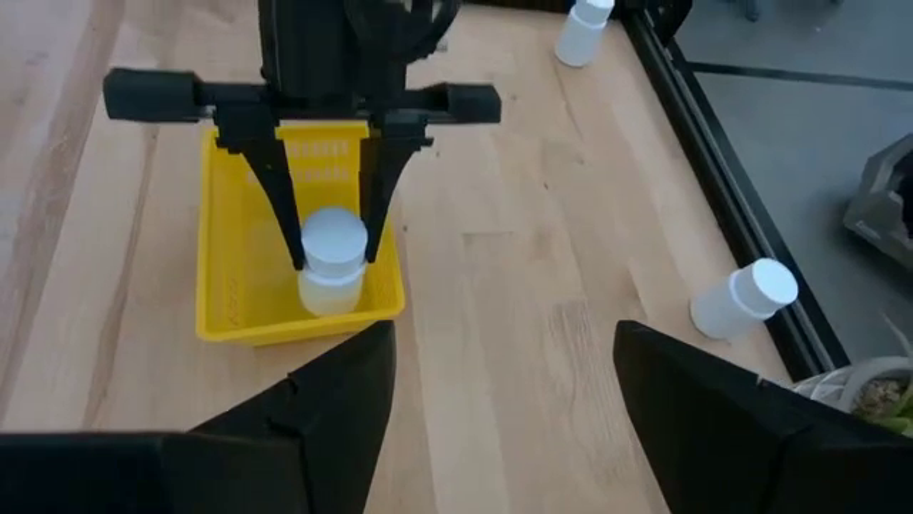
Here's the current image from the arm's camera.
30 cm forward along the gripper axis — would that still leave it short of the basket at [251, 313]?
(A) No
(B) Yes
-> A
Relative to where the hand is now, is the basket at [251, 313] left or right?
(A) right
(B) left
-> B
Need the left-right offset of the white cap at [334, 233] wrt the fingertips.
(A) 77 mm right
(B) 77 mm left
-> B
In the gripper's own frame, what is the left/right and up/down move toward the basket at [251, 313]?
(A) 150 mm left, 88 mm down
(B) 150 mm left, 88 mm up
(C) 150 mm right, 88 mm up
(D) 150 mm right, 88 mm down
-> A
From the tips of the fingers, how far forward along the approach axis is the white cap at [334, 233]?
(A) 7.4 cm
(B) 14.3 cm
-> B
